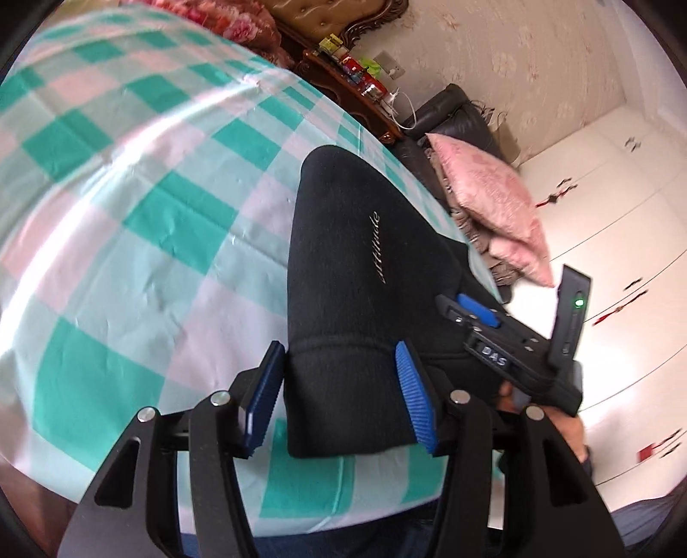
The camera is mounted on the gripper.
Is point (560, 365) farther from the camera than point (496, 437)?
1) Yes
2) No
1
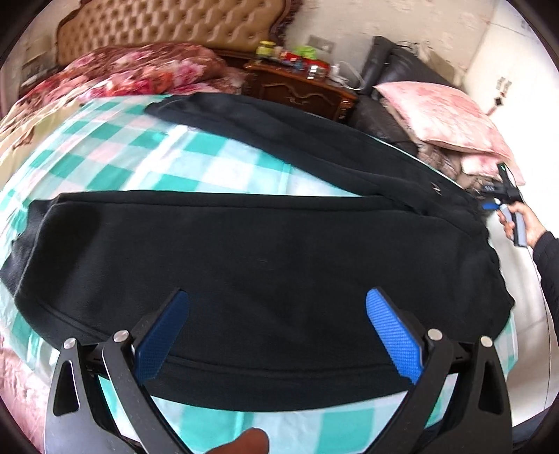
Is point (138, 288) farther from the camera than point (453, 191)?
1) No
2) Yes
1
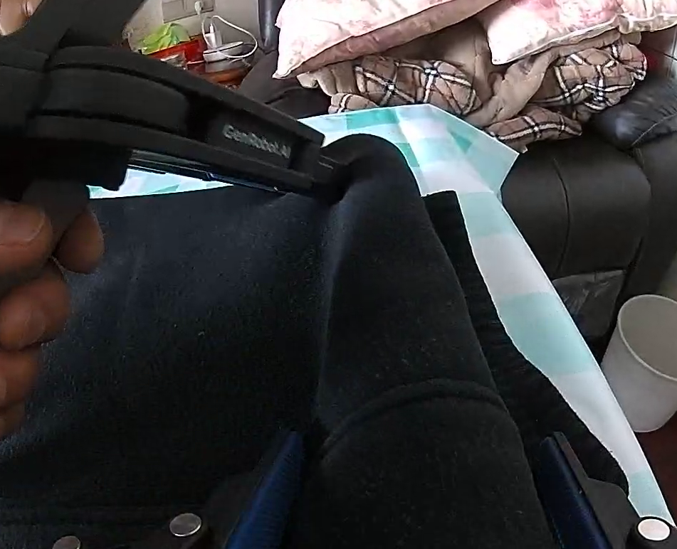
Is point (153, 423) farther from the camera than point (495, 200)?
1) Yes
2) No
2
